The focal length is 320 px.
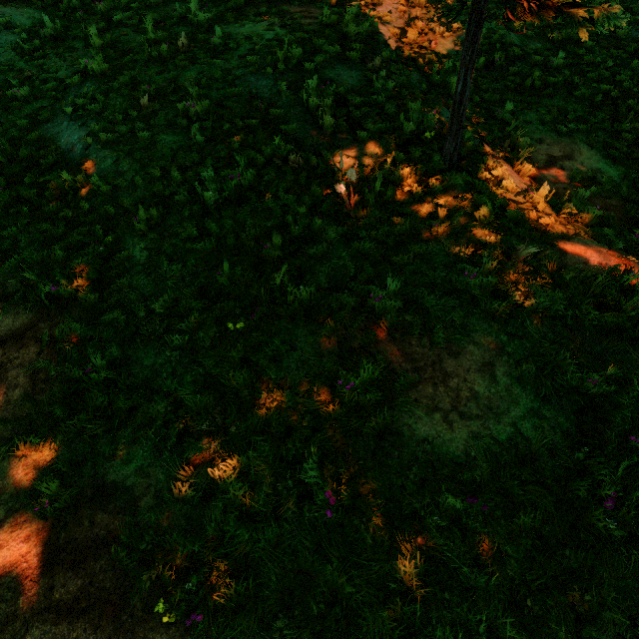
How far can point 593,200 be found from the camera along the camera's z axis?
19.1ft

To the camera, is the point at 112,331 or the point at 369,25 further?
the point at 369,25

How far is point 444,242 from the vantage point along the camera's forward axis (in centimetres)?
438

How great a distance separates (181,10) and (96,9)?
286 cm

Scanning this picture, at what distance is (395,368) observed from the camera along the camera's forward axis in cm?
350

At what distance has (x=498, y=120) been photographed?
7.16 meters

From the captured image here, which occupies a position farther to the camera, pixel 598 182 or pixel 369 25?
pixel 369 25

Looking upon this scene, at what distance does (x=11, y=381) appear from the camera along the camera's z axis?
12.7 ft

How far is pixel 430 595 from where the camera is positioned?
8.38 ft

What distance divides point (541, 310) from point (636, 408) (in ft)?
4.05

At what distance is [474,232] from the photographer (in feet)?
14.4

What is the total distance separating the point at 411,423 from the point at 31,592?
371 centimetres

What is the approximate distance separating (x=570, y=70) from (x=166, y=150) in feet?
32.0

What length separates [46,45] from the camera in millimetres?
8141

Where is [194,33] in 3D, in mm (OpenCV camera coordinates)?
(-2888, -6592, 7363)

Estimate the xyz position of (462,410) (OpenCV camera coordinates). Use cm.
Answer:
(143, 91, 320)

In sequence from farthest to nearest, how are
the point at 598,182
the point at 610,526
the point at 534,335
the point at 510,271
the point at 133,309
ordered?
the point at 598,182
the point at 133,309
the point at 510,271
the point at 534,335
the point at 610,526

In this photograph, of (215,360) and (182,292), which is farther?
(182,292)

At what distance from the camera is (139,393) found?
12.0ft

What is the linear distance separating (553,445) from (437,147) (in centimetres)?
472

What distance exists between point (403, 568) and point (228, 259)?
154 inches

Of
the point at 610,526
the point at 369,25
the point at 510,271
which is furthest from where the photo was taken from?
the point at 369,25

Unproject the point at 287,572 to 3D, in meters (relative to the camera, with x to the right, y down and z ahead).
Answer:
(-0.27, 2.14, 2.70)
